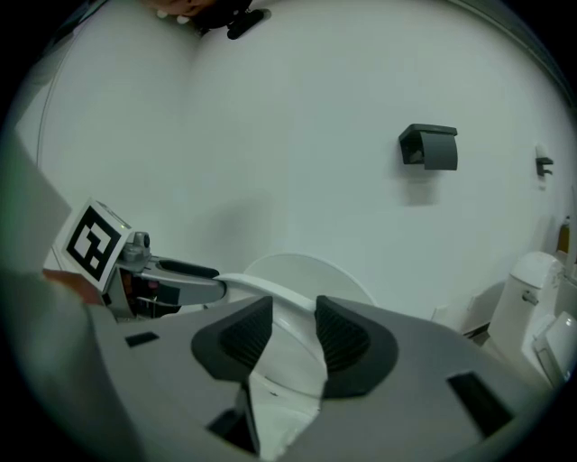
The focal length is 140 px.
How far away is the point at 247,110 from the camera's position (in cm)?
45.5

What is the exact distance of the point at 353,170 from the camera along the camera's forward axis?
1.338 feet

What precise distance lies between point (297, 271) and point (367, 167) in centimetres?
39.7

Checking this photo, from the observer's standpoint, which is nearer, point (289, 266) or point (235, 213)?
point (289, 266)

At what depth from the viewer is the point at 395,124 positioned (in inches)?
12.78

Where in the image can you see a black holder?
(430, 145)

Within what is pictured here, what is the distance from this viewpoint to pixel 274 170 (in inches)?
19.03

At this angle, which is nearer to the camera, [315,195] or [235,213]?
[315,195]

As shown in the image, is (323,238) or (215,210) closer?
(323,238)

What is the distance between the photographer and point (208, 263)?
2.344 ft

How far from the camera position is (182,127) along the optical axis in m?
0.571

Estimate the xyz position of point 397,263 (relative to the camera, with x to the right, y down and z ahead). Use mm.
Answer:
(379, 124, 420)

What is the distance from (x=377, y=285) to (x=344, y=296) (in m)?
0.381

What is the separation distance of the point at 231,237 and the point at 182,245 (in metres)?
0.327

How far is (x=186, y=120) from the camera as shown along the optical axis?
0.557 m

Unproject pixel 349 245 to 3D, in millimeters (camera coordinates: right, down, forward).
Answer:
(200, 60, 463)

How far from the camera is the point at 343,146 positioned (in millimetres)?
398

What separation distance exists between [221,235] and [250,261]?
0.652ft
